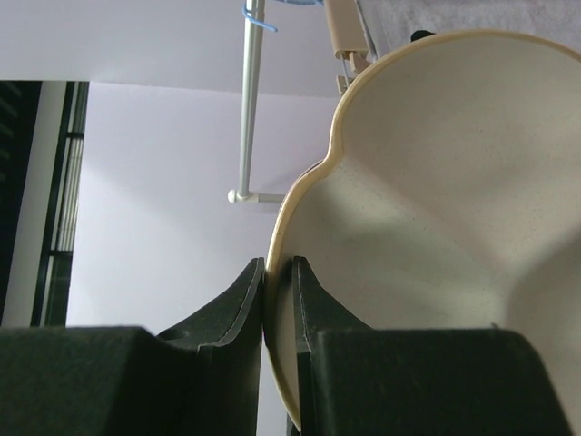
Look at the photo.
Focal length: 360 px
is the surface at (77, 242) further away than 600 millimetres from cam
yep

how far away is the surface at (473, 127) from the camera in this shot
Reply in plain English.
Looking through the camera, the surface at (473, 127) is about 190 millimetres away.

Calculate the distance from the surface at (77, 242) to the surface at (564, 358). Reply in plain English.
The distance of the surface at (77, 242) from the surface at (564, 358) is about 870 millimetres.

Tell me which of the surface at (322, 292) and the surface at (534, 275) is more distant from the lens. Reply in plain English.
Comparing the surface at (534, 275) and the surface at (322, 292), the more distant object is the surface at (534, 275).

Measure the straight-line distance from the surface at (322, 292) to the surface at (548, 76). Reply in plain English.
The estimated distance from the surface at (548, 76) to the surface at (322, 292) is 178 millimetres.

How far back from the lens is the surface at (548, 76)? Reply in plain English.
The distance from the camera to the surface at (548, 76) is 185 millimetres.

